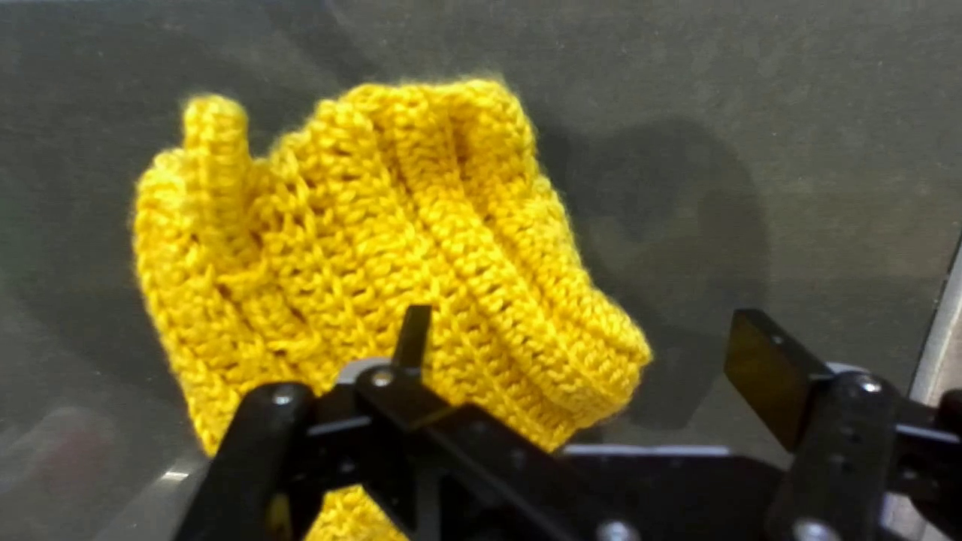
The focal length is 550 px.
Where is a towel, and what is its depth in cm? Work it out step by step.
Location: (354, 248)
Edges: (139, 281), (580, 261)
Span in pixels = √((580 − 139)² + (281 − 261)²) = 441 px
Actual span ≈ 14.4 cm
Depth = focal length × actual span ÷ span in pixels = 550 × 14.4 ÷ 441 = 18.0 cm
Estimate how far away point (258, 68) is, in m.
0.194
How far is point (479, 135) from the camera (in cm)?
16.8
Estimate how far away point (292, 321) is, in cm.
17.6
